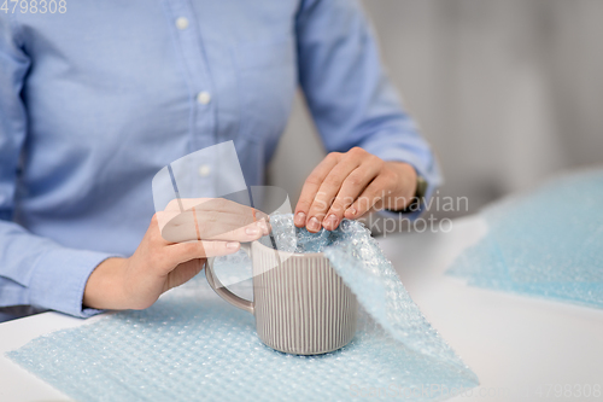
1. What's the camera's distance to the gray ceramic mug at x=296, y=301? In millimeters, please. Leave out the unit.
623
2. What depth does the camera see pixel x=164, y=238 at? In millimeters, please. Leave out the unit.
664
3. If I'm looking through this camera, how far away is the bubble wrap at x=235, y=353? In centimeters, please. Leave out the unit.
65.1
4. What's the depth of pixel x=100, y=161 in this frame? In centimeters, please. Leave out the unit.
83.3
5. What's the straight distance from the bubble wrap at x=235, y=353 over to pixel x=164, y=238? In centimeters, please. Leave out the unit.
11.5
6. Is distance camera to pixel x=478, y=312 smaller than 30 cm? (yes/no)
no
